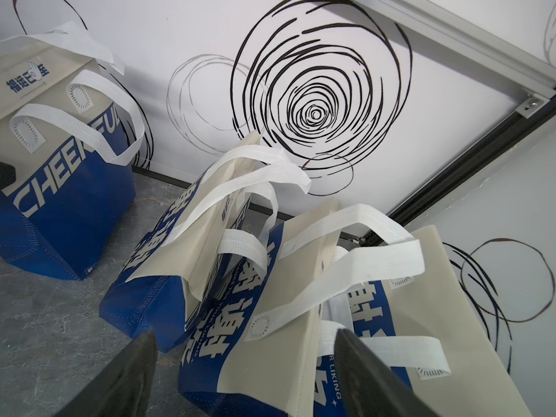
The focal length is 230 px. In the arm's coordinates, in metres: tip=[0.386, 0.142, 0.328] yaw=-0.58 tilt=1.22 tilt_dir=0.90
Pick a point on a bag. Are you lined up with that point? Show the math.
Bag: at (175, 265)
Going straight down, the gripper lands at: (201, 393)
Offset right in the image ≈ -0.039 m
Offset up in the image ≈ 0.057 m
Image right, in the arm's axes = (cos(yaw), sin(yaw)) = (cos(-0.58), sin(-0.58)) = (0.836, -0.548)
Image up, in the arm's axes = (-sin(yaw), cos(yaw)) = (0.548, 0.836)
Move = offset right · image right + offset up · image up = -0.039 · (0.836, -0.548) + 0.057 · (0.548, 0.836) = (-0.001, 0.069) m
Goal = tip + move = (0.386, 0.142) + (-0.001, 0.069) = (0.385, 0.211) m
Distance to move = √((-0.001)² + 0.069²) = 0.069 m
Lined up (within 0.02 m)? 0.069 ≥ 0.02, so no
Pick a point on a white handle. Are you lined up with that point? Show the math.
White handle: at (48, 113)
Going straight down, the gripper lands at: (201, 393)
Offset right in the image ≈ -0.193 m
Offset up in the image ≈ 0.193 m
Image right, in the arm's axes = (cos(yaw), sin(yaw)) = (cos(-0.58), sin(-0.58)) = (0.836, -0.548)
Image up, in the arm's axes = (-sin(yaw), cos(yaw)) = (0.548, 0.836)
Move = offset right · image right + offset up · image up = -0.193 · (0.836, -0.548) + 0.193 · (0.548, 0.836) = (-0.056, 0.267) m
Goal = tip + move = (0.386, 0.142) + (-0.056, 0.267) = (0.330, 0.409) m
Distance to move = √((-0.056)² + 0.267²) = 0.273 m
Lined up (within 0.02 m)? 0.273 ≥ 0.02, so no
